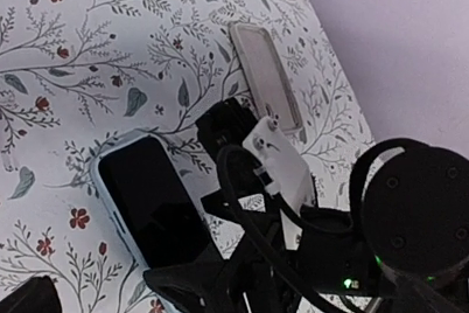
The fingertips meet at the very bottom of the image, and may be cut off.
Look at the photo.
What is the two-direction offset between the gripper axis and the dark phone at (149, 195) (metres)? 0.060 metres to the left, 0.113 metres down
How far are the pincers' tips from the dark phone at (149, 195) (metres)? About 0.226 metres
